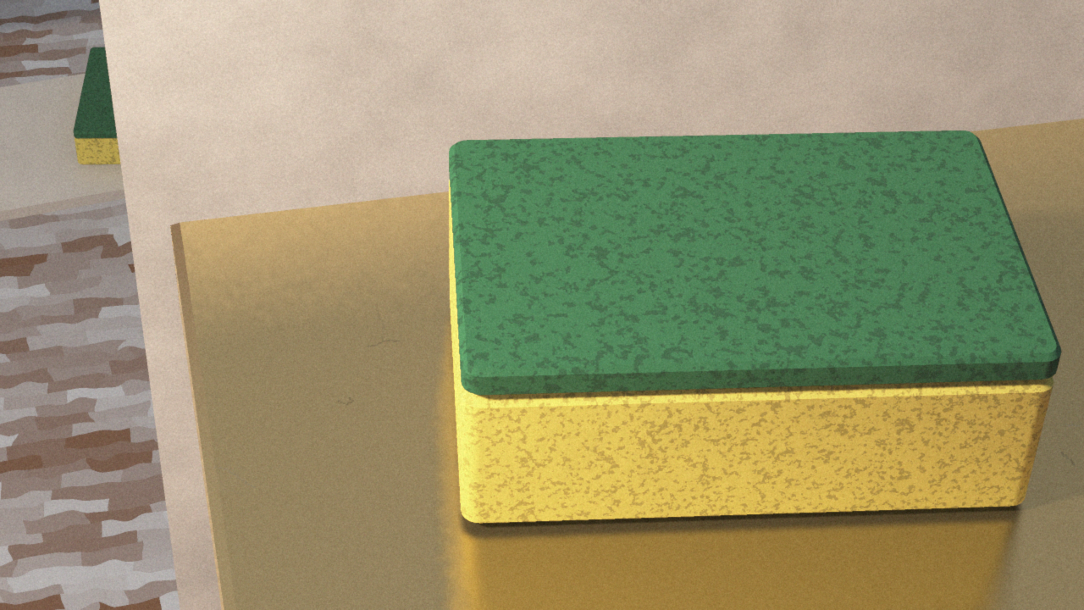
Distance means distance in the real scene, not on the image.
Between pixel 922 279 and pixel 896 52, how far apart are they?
1.005 feet

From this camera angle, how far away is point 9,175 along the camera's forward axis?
1463 millimetres

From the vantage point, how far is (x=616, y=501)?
361mm

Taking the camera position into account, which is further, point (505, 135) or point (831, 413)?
point (505, 135)

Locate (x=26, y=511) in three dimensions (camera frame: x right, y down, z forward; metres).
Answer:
(-0.305, 0.122, 1.228)

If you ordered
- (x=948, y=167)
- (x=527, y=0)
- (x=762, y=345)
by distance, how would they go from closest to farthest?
(x=762, y=345), (x=948, y=167), (x=527, y=0)

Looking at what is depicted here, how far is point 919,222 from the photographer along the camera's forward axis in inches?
14.67

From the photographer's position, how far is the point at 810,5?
635 millimetres

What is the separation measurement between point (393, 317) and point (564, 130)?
248 millimetres

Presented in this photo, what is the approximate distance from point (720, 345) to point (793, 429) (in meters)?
0.021

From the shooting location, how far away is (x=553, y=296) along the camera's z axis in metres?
0.354

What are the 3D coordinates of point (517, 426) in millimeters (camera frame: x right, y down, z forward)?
(-4, 20, 348)

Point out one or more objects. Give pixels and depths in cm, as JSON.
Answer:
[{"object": "sponge", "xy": [740, 326], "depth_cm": 35.0}]

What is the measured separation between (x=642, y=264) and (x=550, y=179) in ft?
0.095

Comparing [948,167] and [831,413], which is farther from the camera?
[948,167]

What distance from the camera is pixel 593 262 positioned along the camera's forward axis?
36.2cm

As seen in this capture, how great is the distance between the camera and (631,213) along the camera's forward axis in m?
0.372

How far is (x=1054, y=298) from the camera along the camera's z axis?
41.6 cm
